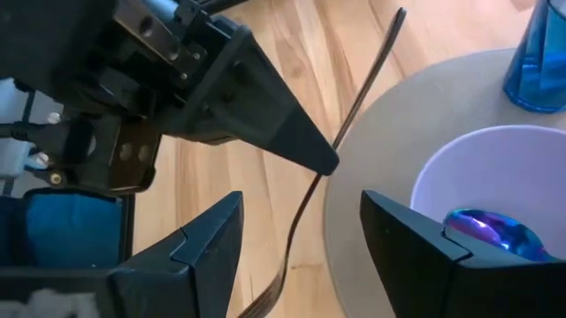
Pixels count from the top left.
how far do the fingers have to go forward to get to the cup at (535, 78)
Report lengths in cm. 16 cm.
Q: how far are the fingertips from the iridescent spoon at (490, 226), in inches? 8 in.
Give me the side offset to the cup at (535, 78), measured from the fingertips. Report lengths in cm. 21 cm right.
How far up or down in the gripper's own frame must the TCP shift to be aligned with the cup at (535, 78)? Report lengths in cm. 3 cm up.
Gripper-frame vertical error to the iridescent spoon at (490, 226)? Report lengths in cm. 8 cm down.
